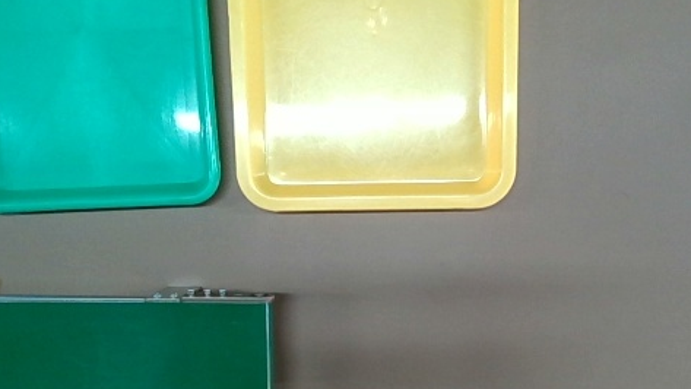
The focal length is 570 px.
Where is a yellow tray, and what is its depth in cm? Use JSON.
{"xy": [374, 60], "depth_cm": 54.5}
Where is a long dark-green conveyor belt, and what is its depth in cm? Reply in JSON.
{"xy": [89, 375], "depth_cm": 51.5}
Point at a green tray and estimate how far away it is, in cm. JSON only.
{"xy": [75, 60], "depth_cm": 54.3}
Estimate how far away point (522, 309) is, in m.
0.580
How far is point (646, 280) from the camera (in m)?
0.577
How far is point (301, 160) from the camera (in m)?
0.558
